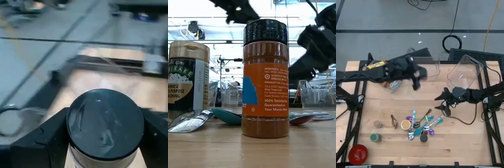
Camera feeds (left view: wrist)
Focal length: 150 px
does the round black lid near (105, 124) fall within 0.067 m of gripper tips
Yes
